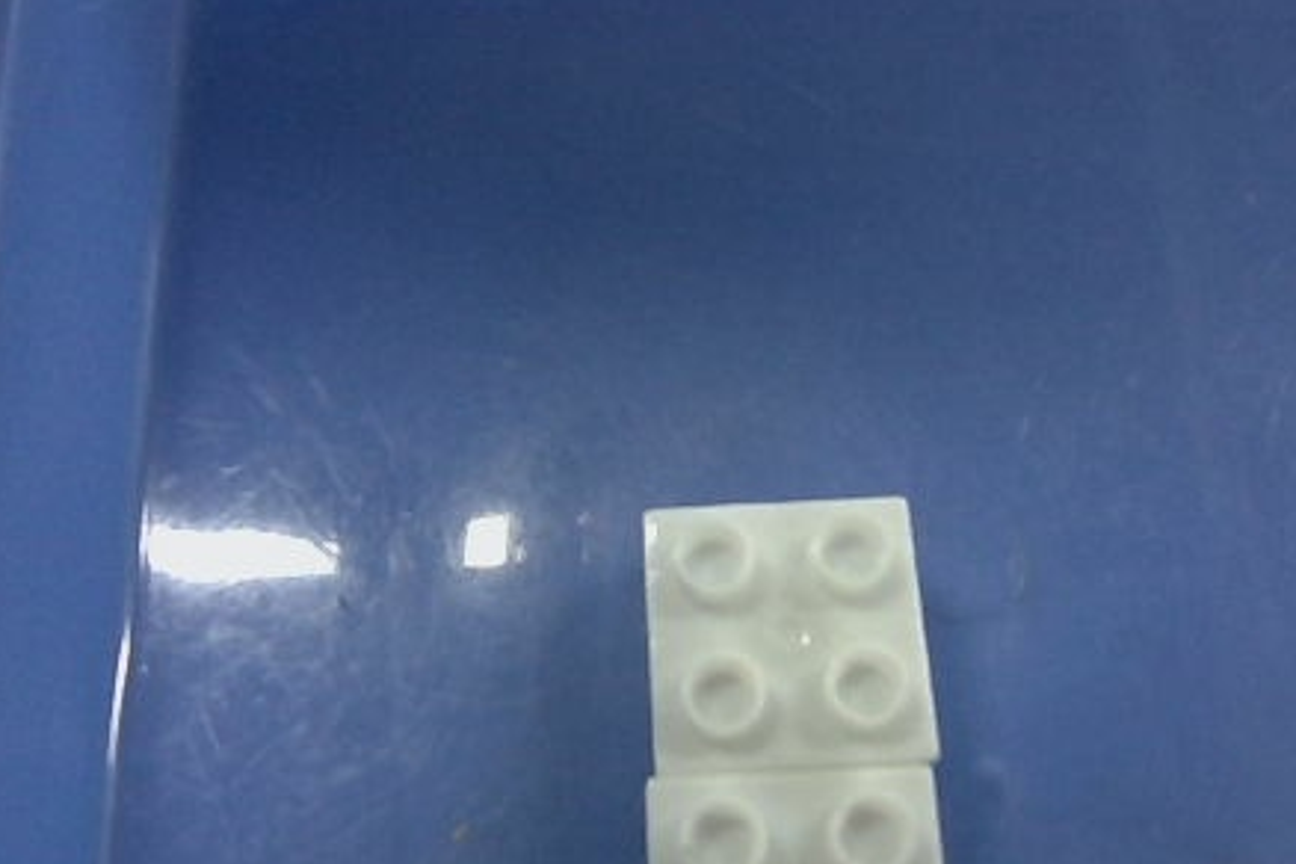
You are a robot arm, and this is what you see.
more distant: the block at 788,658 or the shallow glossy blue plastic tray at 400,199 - The shallow glossy blue plastic tray
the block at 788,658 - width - 3 centimetres
